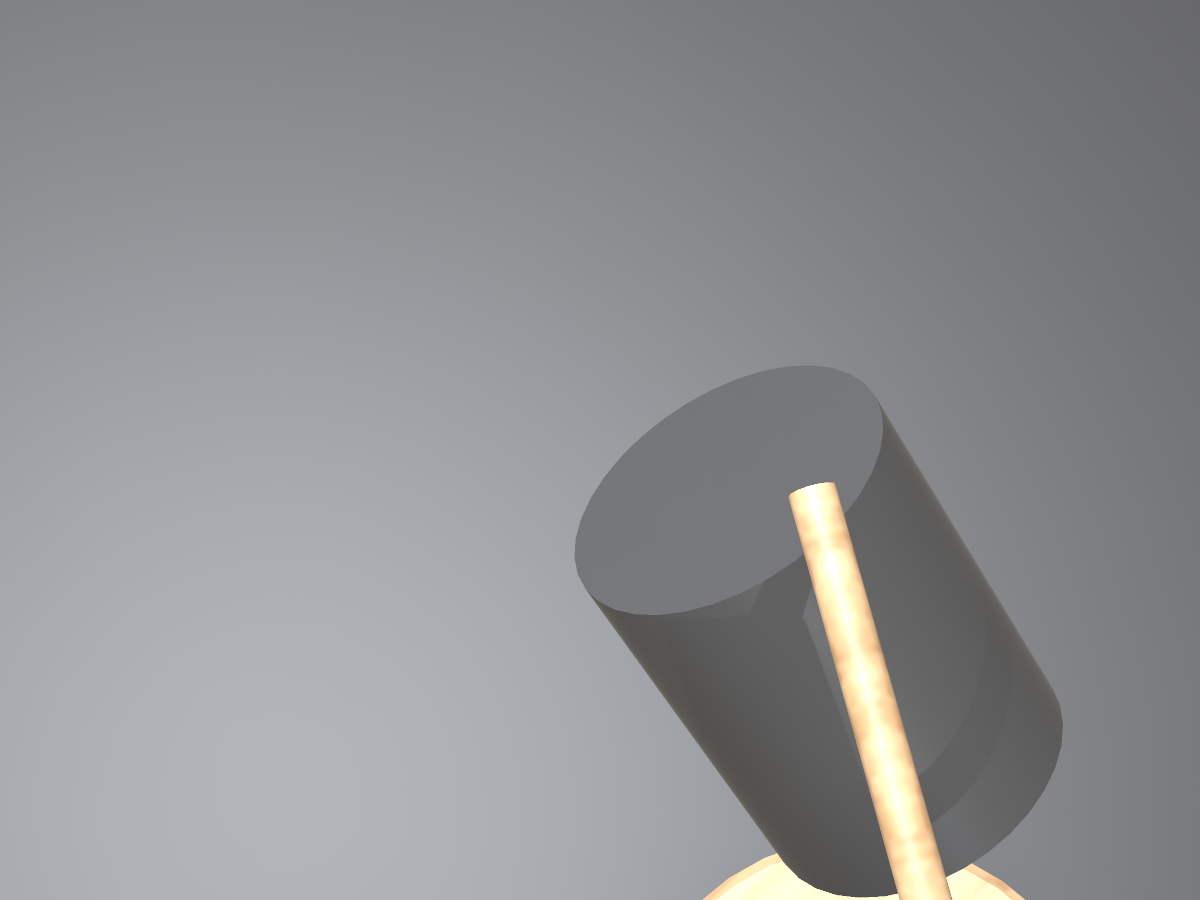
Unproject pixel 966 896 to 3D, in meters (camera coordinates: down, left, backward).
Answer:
(0.124, -0.102, -0.738)

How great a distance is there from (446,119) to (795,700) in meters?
0.32

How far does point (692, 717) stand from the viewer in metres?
0.58

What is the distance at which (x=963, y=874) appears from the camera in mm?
740

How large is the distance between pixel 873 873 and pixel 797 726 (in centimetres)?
4.9

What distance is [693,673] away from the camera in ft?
1.85

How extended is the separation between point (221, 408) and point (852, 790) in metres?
0.29

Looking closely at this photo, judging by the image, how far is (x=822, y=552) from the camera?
1.742 feet

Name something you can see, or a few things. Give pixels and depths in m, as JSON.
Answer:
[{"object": "mug", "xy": [761, 642], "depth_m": 0.554}]

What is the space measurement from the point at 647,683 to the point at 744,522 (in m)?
0.22

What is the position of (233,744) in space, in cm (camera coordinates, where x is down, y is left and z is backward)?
(8.5, 10.6, -77.2)

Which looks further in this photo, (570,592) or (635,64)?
(635,64)

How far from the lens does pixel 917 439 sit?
2.609 ft

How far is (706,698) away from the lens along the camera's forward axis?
1.871 feet

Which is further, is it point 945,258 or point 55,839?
point 945,258

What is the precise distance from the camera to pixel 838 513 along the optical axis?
1.752 ft

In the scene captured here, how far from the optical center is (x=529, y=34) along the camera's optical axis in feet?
2.76

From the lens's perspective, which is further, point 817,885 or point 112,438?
point 112,438
